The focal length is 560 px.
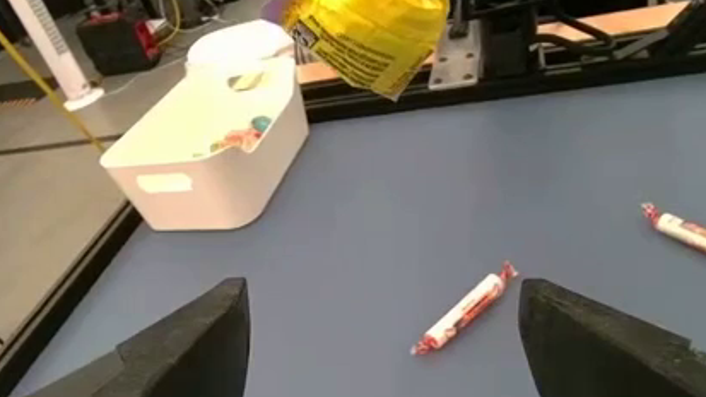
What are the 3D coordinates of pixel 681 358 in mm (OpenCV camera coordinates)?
(42, 21, 71)

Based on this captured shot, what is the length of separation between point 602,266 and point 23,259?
2486 millimetres

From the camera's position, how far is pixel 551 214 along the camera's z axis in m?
0.407

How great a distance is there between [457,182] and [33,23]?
3.782 m

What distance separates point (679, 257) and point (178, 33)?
4.453 meters

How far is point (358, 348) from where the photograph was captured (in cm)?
35.2

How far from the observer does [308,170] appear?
0.549 m

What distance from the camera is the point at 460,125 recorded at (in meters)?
0.543

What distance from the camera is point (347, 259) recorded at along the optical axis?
426mm

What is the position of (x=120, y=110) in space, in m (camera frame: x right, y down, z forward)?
(-1.433, -0.541, 3.391)

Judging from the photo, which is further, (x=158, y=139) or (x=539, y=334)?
(x=158, y=139)

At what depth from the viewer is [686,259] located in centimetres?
34.2

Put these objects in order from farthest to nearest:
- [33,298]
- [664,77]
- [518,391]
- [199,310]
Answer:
[33,298] → [664,77] → [518,391] → [199,310]

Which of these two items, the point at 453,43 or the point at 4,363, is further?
the point at 453,43

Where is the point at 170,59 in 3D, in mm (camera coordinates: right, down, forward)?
(-1302, -988, 3935)

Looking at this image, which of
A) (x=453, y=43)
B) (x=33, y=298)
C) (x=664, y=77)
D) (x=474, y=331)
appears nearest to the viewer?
(x=474, y=331)

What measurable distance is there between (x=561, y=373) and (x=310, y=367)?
0.276m

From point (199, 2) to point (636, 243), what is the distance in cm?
467.5

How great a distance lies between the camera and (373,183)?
49.9cm

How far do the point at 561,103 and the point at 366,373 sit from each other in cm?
33.3

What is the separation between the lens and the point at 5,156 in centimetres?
333.8

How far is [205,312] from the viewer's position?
8.6 cm
